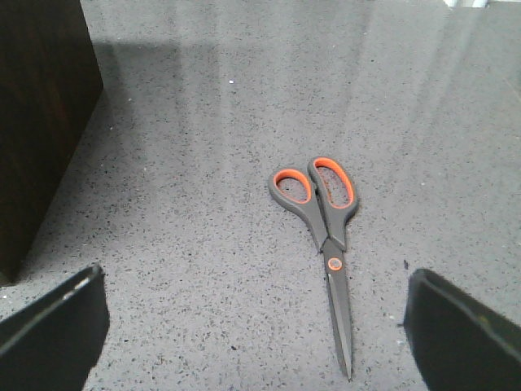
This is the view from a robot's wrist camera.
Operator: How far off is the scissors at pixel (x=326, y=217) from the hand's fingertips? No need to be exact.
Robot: ~23 cm.
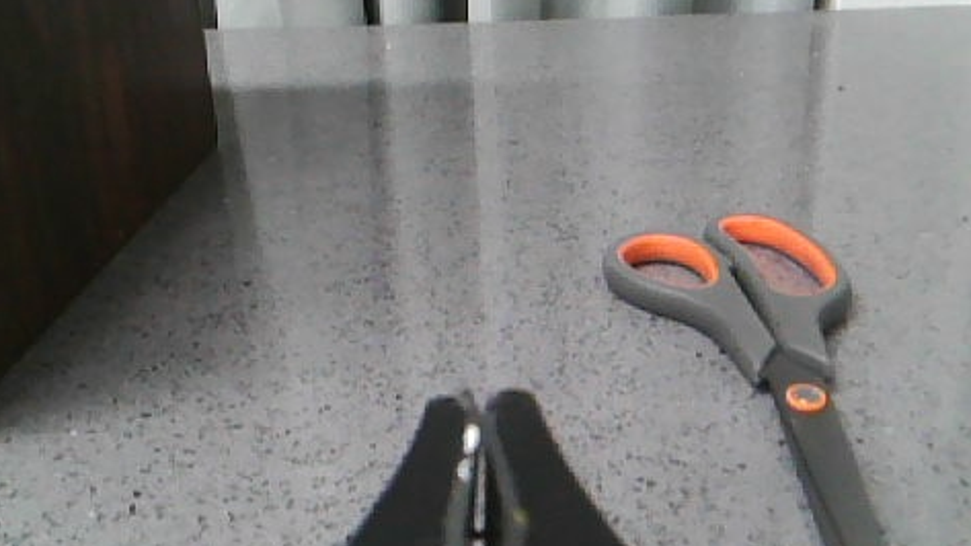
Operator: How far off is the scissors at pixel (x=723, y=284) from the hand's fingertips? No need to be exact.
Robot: ~23 cm.
